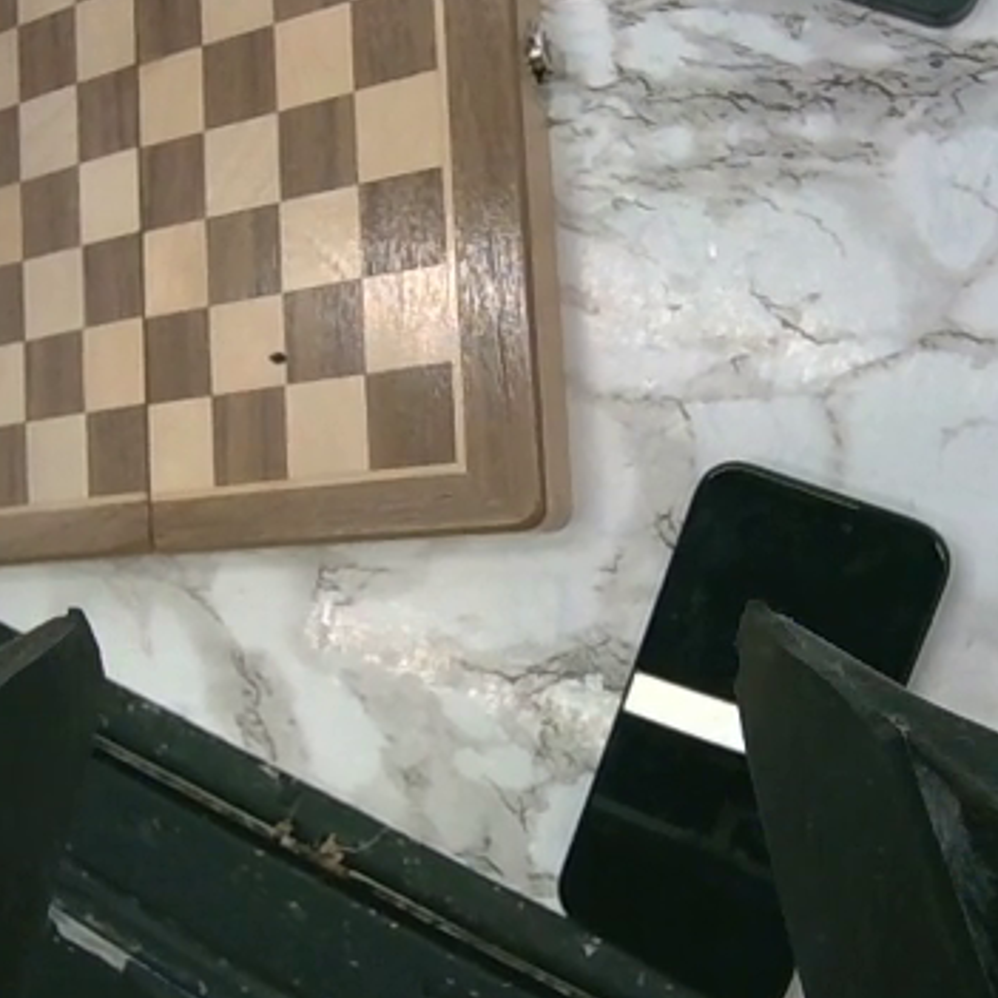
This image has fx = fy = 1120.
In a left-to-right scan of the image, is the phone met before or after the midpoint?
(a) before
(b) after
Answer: b
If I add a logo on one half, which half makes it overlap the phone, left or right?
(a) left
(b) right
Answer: b
